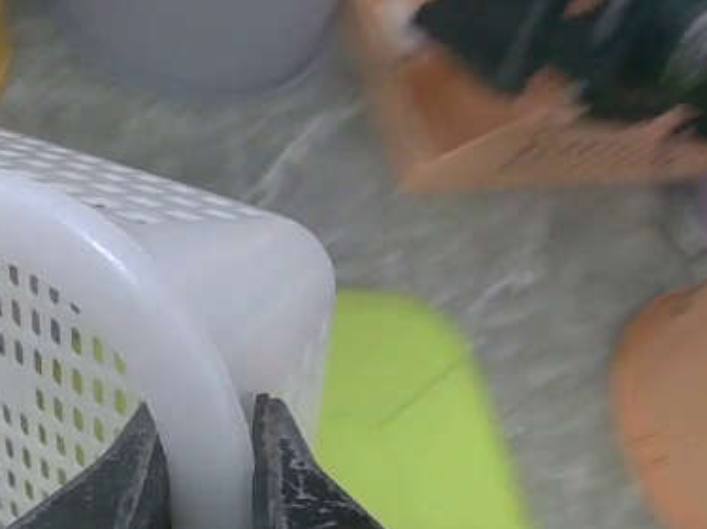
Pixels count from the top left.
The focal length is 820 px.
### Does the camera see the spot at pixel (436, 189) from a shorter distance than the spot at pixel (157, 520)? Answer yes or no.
No.

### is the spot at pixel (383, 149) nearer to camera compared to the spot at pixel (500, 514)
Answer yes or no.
No.

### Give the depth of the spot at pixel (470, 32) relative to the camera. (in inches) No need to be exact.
15

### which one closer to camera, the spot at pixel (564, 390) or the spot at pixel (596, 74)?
spot at pixel (596, 74)

